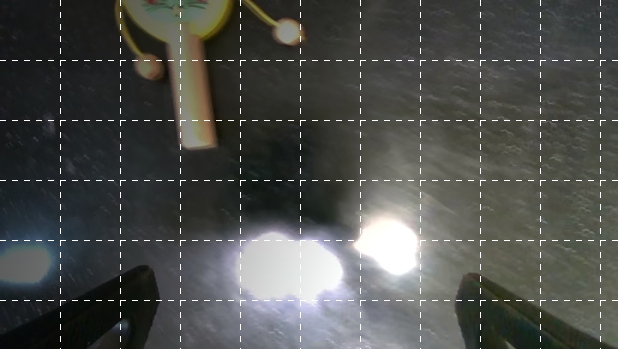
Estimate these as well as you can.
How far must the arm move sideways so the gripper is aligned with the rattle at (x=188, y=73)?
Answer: Left by 64 mm
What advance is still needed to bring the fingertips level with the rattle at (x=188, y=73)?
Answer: 85 mm
